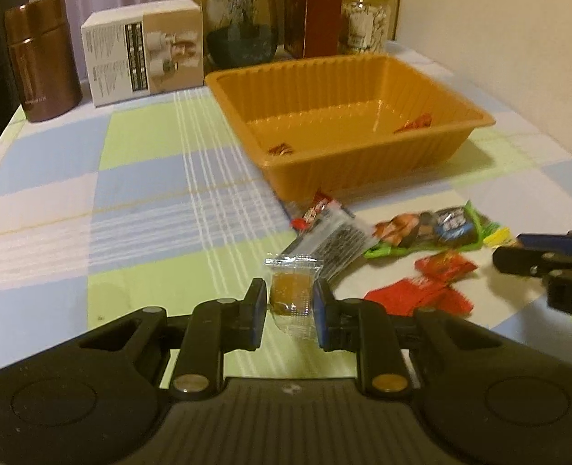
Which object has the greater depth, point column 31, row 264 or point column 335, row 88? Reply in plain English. Of the two, point column 31, row 264 and point column 335, row 88, the farther is point column 335, row 88.
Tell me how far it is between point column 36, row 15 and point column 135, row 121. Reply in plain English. Taking depth into account, point column 36, row 15 and point column 135, row 121 are 245 mm apart.
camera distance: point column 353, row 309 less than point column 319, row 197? yes
